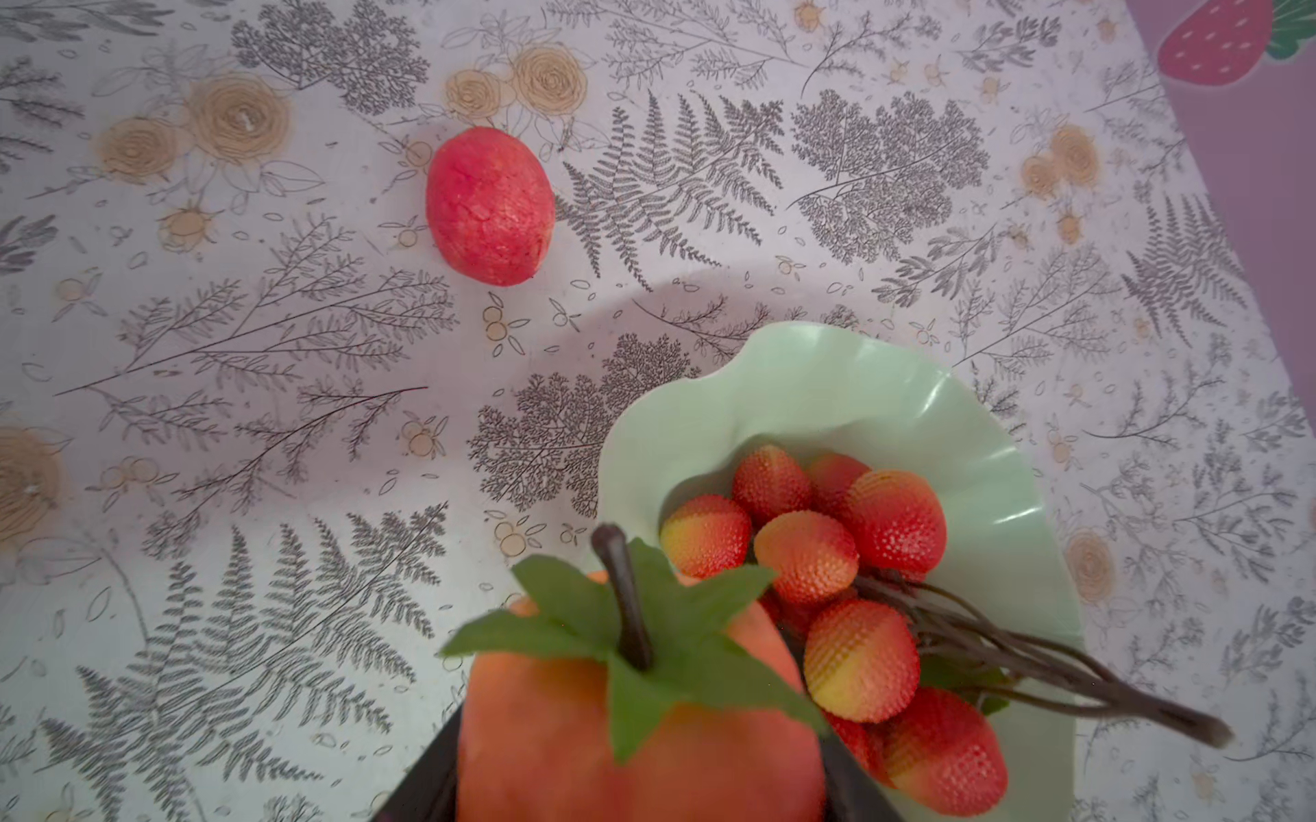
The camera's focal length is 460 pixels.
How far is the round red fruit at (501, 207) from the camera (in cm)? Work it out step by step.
Real size: about 5.1 cm
Edge pixels: (426, 194), (555, 218)
Apparent size = sqrt((555 - 426)^2 + (218 - 194)^2) = 131 px
Distance = focal length * real size / apparent size = 460 * 5.1 / 131 = 17.9 cm
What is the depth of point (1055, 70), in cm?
32.8
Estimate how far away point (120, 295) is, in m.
0.195
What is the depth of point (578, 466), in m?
0.223
